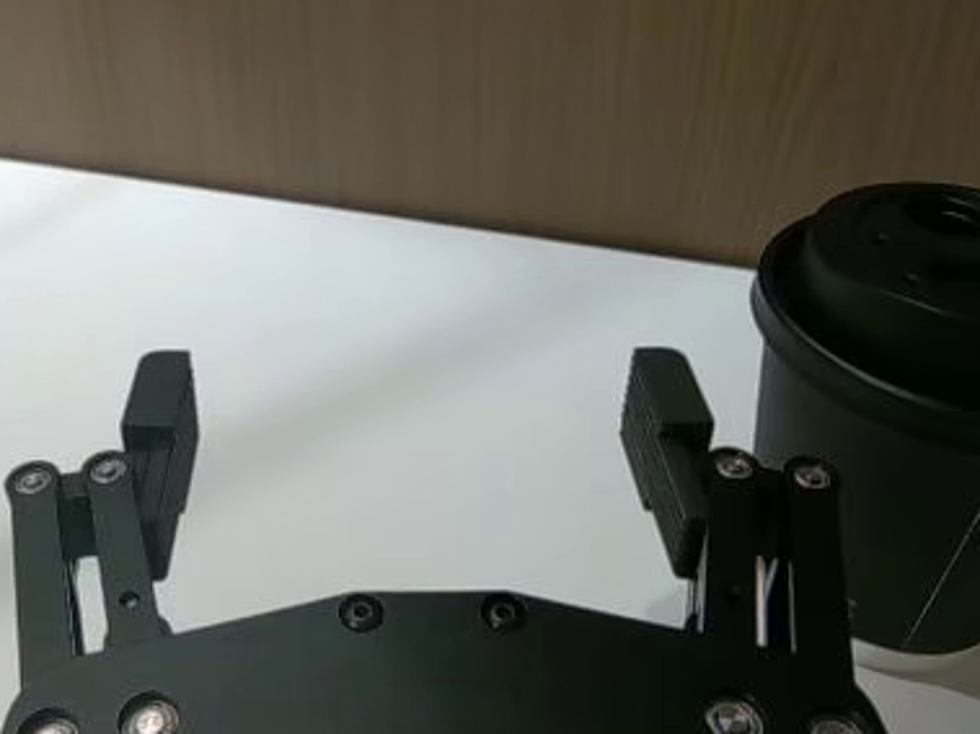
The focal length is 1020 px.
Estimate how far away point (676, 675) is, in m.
0.11
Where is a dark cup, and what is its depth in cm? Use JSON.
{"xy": [950, 404], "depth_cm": 19.9}
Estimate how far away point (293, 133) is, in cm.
45.1
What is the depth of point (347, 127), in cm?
44.1
